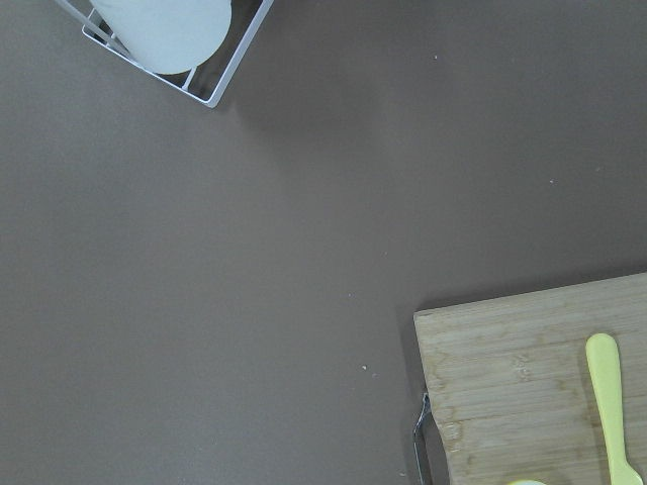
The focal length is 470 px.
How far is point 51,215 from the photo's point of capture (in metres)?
0.413

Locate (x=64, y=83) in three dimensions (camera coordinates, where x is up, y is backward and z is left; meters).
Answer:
(0.143, -0.414, 0.230)

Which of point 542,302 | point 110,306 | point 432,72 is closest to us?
point 542,302

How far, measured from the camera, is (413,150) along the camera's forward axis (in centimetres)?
37.9

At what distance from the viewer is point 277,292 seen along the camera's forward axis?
390mm

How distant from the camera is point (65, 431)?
40.8 cm

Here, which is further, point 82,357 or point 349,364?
point 82,357

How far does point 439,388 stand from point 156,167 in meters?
0.294

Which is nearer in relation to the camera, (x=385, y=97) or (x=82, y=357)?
(x=385, y=97)

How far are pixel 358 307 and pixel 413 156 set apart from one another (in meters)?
0.130

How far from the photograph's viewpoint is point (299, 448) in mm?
385

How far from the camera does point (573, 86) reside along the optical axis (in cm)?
36.6

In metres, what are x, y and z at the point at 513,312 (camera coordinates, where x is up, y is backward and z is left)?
(-0.051, -0.353, -0.142)

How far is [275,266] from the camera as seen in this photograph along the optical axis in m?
0.390

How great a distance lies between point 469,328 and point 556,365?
0.221 ft

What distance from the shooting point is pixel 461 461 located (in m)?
0.354

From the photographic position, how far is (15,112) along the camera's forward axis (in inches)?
16.50

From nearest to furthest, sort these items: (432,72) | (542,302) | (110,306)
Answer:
1. (542,302)
2. (432,72)
3. (110,306)

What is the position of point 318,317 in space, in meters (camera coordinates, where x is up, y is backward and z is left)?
(-0.059, -0.385, 0.004)

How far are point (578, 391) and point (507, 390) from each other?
5.0 cm

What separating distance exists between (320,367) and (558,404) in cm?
18.0

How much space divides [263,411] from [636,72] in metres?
0.399

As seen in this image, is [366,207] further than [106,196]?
No
